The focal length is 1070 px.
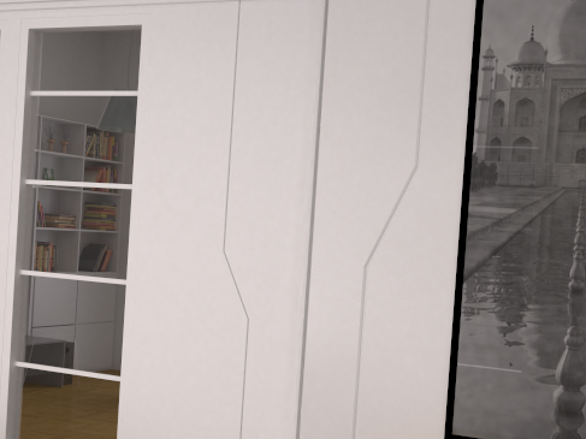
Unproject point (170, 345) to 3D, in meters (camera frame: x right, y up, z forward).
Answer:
(-0.50, -0.52, 4.34)

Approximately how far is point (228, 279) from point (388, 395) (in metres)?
0.86

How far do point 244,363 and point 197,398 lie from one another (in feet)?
0.86

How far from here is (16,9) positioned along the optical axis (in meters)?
4.74

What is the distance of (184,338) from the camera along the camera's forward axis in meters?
4.31

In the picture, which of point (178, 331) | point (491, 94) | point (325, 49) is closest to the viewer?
point (491, 94)

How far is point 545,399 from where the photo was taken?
348 centimetres

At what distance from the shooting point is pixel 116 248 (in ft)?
14.9

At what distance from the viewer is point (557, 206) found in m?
3.49

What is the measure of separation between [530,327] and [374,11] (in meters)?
1.24

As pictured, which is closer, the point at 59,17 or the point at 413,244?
the point at 413,244

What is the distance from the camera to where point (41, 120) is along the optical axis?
473 cm

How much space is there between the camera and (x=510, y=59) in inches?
141

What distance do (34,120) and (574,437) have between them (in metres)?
2.70

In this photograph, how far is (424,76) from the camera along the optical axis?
374cm

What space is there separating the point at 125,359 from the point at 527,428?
1.75m

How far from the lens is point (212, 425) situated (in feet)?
13.9

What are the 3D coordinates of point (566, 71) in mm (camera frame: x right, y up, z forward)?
(884, 478, 3500)

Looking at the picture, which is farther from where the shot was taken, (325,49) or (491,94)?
(325,49)

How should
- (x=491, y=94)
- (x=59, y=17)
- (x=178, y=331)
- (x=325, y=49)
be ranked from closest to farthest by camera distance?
(x=491, y=94) < (x=325, y=49) < (x=178, y=331) < (x=59, y=17)

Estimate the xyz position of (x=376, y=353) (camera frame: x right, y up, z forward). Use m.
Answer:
(0.29, -0.47, 3.77)

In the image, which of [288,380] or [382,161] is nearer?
[382,161]

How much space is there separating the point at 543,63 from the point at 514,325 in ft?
2.84
